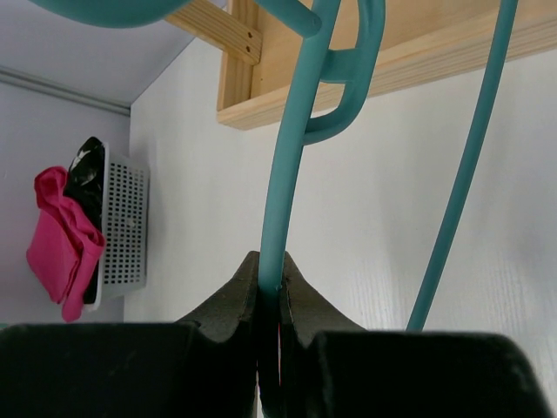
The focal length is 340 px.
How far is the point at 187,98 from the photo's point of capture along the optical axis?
0.68 m

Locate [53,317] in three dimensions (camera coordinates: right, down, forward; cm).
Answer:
(-53.7, 25.2, 80.4)

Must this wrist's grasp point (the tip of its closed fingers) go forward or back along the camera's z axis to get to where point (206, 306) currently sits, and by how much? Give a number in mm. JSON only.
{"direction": "back", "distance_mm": 61}

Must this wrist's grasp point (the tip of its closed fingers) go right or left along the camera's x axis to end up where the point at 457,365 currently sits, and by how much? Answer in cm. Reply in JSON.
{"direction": "right", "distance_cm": 2.1}

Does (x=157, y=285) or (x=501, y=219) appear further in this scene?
(x=157, y=285)

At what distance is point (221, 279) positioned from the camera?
0.53m

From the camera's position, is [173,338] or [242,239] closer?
[173,338]

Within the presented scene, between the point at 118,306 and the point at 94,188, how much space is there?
348 millimetres

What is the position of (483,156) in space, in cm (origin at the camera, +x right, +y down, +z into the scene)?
(16.7, -4.5, 27.5)

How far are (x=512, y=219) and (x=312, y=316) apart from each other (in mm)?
244

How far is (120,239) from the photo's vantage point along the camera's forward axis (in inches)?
27.43

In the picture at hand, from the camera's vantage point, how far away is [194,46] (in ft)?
2.23

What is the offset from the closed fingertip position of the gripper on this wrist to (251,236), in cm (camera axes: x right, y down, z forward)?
(-3.4, 1.5, 33.5)

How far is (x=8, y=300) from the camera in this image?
29.65 inches

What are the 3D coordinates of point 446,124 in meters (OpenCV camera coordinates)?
(0.148, -0.078, 0.300)

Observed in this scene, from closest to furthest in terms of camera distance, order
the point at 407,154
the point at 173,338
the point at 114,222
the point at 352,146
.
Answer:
the point at 173,338, the point at 407,154, the point at 352,146, the point at 114,222

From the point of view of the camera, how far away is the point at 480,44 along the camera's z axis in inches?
9.99

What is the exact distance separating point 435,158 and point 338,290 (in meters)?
0.17

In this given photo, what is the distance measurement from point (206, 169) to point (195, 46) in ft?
0.90

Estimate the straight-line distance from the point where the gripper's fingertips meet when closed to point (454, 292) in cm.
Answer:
20.4

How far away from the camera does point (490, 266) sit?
0.26 meters

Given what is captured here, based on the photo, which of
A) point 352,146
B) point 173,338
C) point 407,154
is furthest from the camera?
point 352,146

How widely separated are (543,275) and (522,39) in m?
0.17

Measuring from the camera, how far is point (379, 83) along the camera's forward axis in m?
0.33

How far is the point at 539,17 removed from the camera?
8.68 inches

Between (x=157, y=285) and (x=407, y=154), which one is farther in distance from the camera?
(x=157, y=285)

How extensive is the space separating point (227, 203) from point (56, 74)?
2.065ft
